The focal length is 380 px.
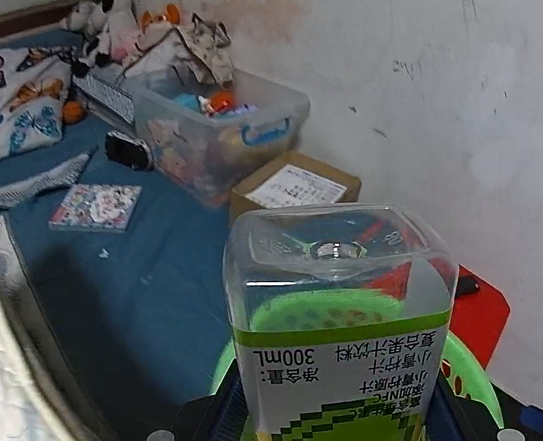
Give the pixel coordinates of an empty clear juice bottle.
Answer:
(342, 377)

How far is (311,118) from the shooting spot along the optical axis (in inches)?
37.46

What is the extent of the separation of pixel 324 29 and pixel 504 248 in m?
0.660

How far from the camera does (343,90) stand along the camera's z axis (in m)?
0.855

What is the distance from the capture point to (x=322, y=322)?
3.11 inches

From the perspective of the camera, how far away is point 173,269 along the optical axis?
742mm

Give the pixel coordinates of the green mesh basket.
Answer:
(482,391)

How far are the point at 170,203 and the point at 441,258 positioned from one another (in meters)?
0.878

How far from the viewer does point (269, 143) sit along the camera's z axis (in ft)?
2.901

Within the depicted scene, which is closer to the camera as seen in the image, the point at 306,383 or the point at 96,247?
the point at 306,383

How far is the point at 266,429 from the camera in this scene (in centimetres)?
9.0

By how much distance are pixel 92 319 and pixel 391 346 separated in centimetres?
67.2

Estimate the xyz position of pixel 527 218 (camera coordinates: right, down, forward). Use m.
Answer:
(0.520, -0.020, 0.646)

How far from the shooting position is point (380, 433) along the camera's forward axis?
0.092 meters

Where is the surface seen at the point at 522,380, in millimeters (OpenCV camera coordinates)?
(641, 402, 746)

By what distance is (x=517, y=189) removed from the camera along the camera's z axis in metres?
0.644

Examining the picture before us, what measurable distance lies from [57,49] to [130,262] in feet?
3.564

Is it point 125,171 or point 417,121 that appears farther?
point 125,171
